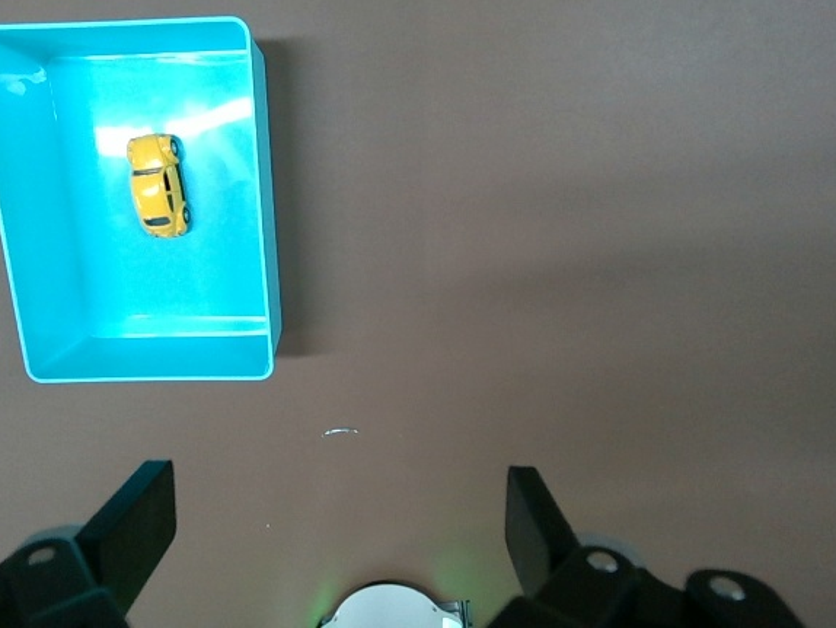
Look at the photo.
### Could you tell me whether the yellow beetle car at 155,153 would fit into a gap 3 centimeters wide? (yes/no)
No.

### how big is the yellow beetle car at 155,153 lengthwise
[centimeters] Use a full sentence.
A ruler laid along the yellow beetle car at 155,153 would read about 10.3 centimeters.

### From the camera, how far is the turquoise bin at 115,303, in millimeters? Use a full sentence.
In camera coordinates, the turquoise bin at 115,303 has a depth of 629 millimeters.

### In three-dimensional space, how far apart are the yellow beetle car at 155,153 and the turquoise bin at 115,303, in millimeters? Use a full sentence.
The real-world distance between the yellow beetle car at 155,153 and the turquoise bin at 115,303 is approximately 180 millimeters.

